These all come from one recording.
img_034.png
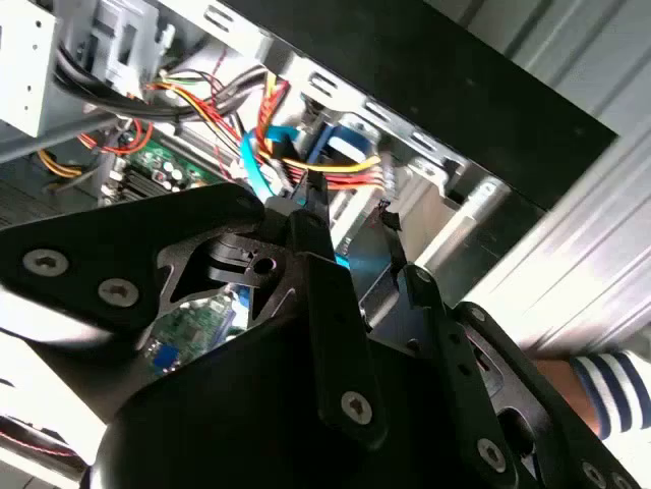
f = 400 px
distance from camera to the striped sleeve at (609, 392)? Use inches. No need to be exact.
Approximately 15 inches.
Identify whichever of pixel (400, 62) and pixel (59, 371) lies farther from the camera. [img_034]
Pixel (400, 62).
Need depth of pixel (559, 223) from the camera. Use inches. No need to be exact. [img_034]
Approximately 14 inches.
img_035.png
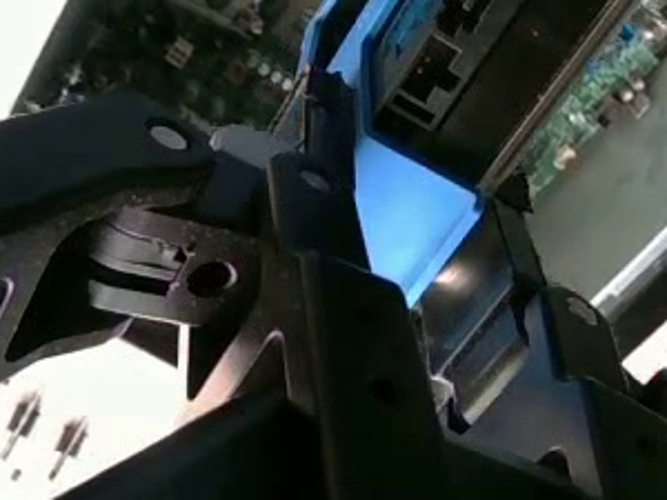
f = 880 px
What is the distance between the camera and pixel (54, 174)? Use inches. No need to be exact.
Approximately 4 inches.
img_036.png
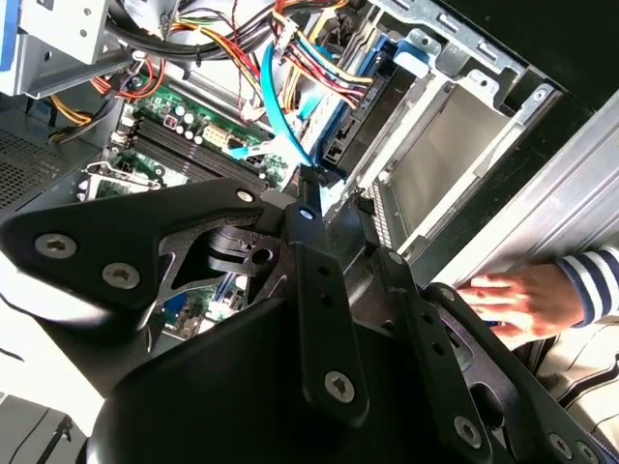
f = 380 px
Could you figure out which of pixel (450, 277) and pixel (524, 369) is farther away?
Pixel (450, 277).
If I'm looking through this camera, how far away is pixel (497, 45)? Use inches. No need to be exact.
Approximately 7 inches.
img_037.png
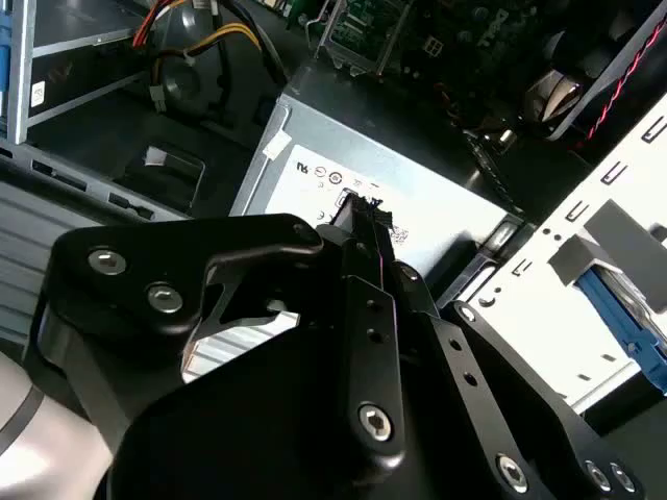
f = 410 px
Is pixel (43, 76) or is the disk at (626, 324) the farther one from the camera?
The disk at (626, 324).
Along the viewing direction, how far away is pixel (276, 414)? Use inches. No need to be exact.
Approximately 3 inches.
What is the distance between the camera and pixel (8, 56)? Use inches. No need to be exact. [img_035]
Approximately 13 inches.
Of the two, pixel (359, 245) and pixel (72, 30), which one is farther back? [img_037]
Pixel (72, 30).
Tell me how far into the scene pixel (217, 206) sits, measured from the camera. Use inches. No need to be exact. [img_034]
Approximately 4 inches.
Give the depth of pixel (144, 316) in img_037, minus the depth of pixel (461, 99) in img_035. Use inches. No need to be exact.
-3 inches.
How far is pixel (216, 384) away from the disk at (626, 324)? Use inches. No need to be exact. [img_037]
Approximately 14 inches.
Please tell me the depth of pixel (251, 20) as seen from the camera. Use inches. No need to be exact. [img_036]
Approximately 10 inches.
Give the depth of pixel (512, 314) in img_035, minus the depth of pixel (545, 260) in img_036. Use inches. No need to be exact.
-12 inches.
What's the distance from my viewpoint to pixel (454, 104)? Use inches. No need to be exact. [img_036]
Approximately 12 inches.
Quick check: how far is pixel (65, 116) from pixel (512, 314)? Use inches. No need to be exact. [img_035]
Approximately 3 inches.
